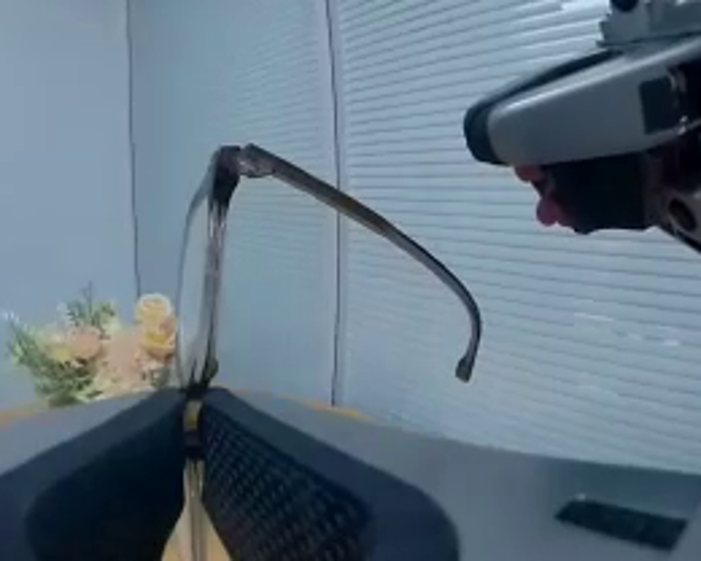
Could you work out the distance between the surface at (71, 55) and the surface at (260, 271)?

Around 140.0 centimeters.

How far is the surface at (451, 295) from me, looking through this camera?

That's 82.2 centimeters.

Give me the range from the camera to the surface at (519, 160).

Estimated at 15.8 centimeters.

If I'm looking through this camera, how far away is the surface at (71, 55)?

Approximately 133.7 centimeters.

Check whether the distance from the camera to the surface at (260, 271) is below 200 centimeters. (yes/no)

Yes

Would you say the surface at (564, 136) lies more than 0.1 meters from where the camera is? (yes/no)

Yes

